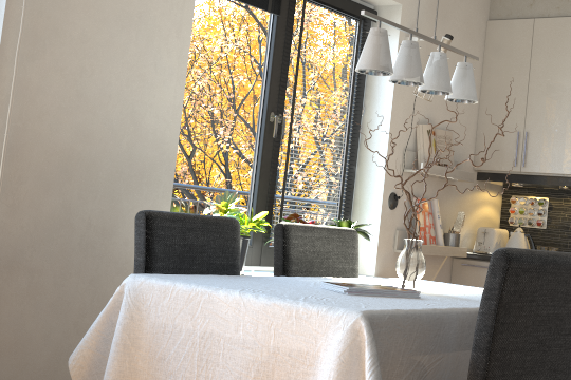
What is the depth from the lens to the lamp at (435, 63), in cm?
542.6
